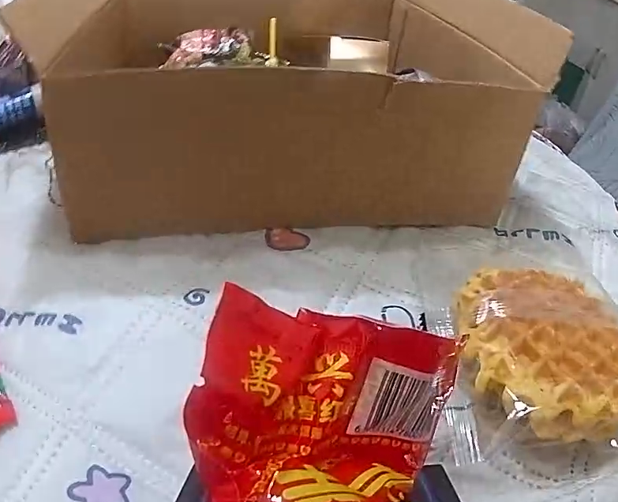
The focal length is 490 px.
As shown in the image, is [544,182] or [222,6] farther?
[222,6]

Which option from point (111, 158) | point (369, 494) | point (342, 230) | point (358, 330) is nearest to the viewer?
point (369, 494)

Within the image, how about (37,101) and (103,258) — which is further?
(37,101)

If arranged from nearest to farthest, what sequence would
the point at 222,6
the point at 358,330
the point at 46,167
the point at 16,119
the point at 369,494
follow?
the point at 369,494, the point at 358,330, the point at 46,167, the point at 16,119, the point at 222,6

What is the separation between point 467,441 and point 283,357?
9.2cm

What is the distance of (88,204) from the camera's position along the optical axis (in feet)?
0.68

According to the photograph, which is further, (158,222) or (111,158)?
(158,222)

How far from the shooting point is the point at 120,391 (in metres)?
0.16

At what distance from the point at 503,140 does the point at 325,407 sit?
6.97 inches

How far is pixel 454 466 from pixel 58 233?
8.27 inches

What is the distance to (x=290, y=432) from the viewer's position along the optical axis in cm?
10.1

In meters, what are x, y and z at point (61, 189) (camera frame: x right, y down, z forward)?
(-0.110, -0.032, 0.199)

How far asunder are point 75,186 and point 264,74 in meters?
0.10

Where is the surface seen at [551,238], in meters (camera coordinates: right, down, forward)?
(0.143, -0.012, 0.264)

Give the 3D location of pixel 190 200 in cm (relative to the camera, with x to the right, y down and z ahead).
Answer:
(-5.3, -2.4, 21.6)

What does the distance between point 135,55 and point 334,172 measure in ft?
0.83

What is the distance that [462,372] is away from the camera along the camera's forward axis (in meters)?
0.18

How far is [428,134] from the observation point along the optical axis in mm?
213

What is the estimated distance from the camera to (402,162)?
0.22 m

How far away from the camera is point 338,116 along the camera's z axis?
198 mm

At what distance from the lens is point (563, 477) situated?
149 mm

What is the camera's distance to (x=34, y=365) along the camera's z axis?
0.540 ft
